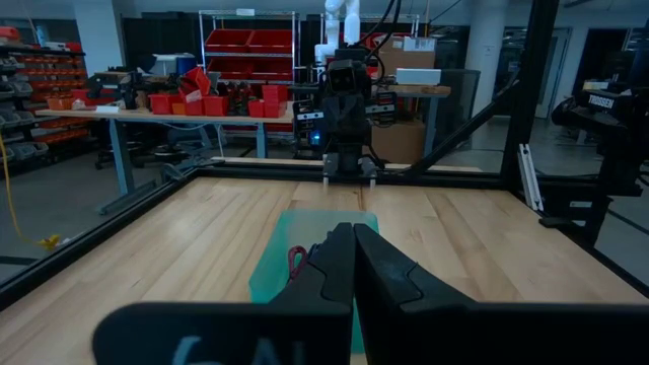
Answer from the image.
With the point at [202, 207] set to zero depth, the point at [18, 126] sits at 279cm.
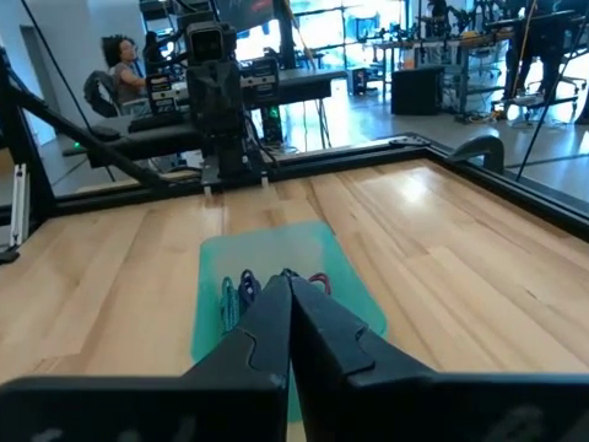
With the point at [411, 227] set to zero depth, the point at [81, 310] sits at -11cm.
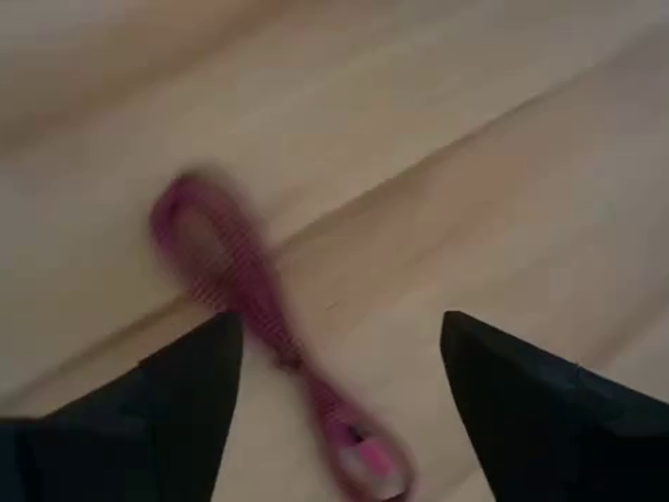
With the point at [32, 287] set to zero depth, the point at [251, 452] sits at 4cm.
